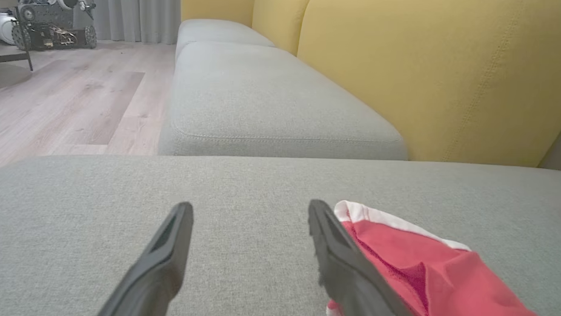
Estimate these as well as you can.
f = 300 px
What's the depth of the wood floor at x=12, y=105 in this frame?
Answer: approximately 135.5 centimetres
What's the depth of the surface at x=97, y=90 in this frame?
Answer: approximately 170.9 centimetres
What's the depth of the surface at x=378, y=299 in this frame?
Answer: approximately 6.8 centimetres
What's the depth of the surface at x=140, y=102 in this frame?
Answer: approximately 163.0 centimetres
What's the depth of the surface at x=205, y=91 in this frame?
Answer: approximately 74.4 centimetres
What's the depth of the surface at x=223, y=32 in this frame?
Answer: approximately 191.2 centimetres
